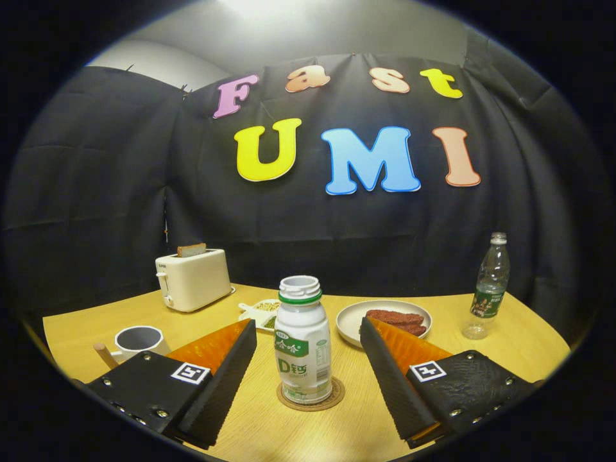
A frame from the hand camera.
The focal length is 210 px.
Operator: From the camera's viewpoint, is pixel <282, 244> closer in than pixel <432, 331>?
Robot: No.
Operator: In this picture, how far from the camera is pixel <445, 332>?
Robot: 32.6 cm.
Operator: What is the true 3D distance from pixel <221, 119> to pixel <385, 122>?
Robot: 92.2 cm.
Operator: Where along the depth axis is pixel <221, 119>, counting from the camera?
Robot: 102.0 cm.
Operator: I'm wondering how far pixel <445, 332> is from pixel <229, 129>.
Robot: 133.7 cm.
Operator: Quick one: pixel <385, 122> nearer the lens than pixel <229, 129>?
Robot: Yes.
